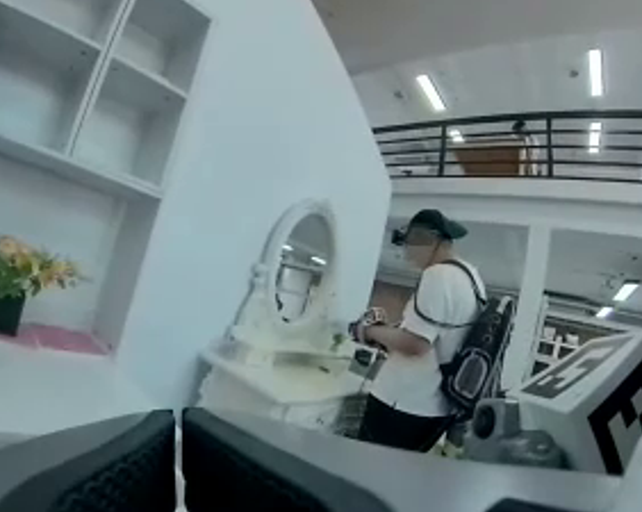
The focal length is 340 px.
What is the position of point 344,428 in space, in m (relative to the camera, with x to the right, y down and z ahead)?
(0.155, 0.821, 1.646)

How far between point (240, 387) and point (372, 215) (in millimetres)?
1669

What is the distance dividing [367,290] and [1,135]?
247.7 cm

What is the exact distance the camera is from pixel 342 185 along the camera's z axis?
7.236 ft

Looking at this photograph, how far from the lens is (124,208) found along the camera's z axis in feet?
3.318

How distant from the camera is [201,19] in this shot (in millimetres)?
948

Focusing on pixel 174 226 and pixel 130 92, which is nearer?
pixel 130 92

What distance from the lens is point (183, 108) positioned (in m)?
0.922

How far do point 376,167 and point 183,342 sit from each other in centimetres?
188.4

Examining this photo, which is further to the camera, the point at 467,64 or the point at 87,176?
the point at 467,64

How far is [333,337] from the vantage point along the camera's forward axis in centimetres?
223.8

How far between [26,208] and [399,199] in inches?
178.34

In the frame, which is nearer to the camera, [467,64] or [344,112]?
[344,112]

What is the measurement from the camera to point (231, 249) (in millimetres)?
1474

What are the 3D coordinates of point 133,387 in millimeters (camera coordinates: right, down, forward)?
(-438, 340, 730)

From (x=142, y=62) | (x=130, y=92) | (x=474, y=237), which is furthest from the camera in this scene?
(x=474, y=237)

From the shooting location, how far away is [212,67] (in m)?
1.255

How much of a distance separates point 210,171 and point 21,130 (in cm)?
74.0

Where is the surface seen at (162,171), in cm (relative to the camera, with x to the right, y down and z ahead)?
(-43.7, -24.9, 89.7)

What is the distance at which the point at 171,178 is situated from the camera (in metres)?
0.913

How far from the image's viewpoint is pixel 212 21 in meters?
0.959

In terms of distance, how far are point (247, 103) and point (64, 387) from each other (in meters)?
1.334

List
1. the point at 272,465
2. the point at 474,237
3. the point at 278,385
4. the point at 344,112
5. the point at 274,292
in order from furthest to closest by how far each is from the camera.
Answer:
the point at 474,237, the point at 344,112, the point at 274,292, the point at 278,385, the point at 272,465
